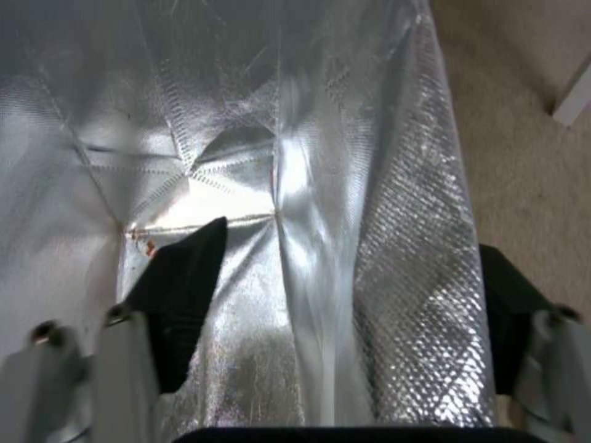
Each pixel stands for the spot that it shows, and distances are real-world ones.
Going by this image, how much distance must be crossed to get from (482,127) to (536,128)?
92 mm

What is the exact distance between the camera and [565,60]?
22.92 inches

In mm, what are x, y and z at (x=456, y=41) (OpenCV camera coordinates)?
(327, -278, 600)

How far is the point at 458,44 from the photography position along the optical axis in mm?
593

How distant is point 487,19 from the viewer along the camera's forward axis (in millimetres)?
644

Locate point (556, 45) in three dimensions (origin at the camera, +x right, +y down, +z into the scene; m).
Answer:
(0.540, -0.277, 0.608)

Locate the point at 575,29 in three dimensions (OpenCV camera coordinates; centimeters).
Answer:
(60.7, -31.6, 64.0)

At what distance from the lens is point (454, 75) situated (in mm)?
543

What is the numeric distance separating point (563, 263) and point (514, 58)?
14.67 inches

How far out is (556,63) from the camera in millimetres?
576

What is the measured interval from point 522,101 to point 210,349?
1.925 feet

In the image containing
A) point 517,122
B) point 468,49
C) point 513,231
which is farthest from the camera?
point 468,49

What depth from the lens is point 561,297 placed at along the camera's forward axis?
0.338 metres

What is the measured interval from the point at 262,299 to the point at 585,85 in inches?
21.67

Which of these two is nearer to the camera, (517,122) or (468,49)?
(517,122)

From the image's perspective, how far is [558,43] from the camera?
2.003 ft

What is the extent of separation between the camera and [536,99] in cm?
51.8

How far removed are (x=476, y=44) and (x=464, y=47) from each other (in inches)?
1.22

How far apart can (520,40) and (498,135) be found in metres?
0.272

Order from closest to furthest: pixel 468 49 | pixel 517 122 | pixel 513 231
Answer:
pixel 513 231 < pixel 517 122 < pixel 468 49

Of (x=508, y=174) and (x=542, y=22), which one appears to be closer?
(x=508, y=174)

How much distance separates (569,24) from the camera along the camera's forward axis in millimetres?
650
